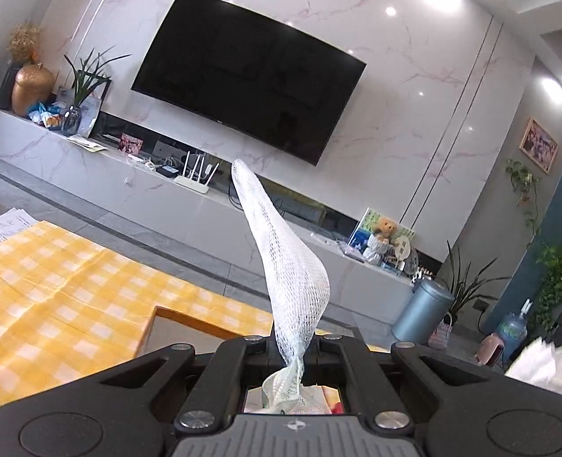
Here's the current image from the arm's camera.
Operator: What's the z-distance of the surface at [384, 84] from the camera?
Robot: It's roughly 173.1 centimetres from the lens.
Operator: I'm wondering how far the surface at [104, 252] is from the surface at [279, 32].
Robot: Around 148.5 centimetres.
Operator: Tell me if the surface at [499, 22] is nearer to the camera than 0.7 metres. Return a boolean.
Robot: False
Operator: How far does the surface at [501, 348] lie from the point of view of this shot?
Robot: About 179.0 centimetres from the camera.
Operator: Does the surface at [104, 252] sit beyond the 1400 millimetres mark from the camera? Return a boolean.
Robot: False
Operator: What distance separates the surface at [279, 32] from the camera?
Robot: About 154.5 centimetres from the camera.
